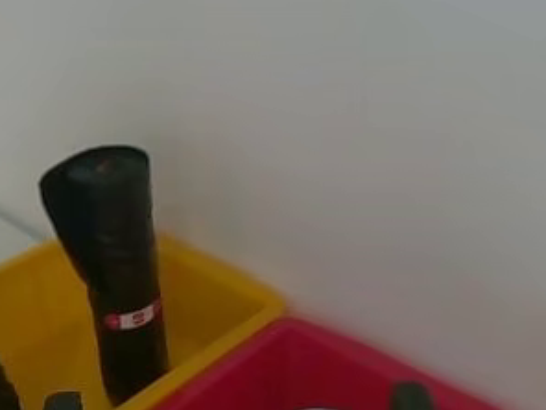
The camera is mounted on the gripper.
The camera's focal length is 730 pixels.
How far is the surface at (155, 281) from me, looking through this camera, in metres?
0.417 m.
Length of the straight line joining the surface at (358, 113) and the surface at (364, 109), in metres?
0.004 m.
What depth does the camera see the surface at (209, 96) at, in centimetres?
43.1 cm.
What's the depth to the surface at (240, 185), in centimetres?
44.1 cm.
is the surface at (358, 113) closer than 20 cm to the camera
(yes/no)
No.
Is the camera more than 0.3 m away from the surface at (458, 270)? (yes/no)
Yes.
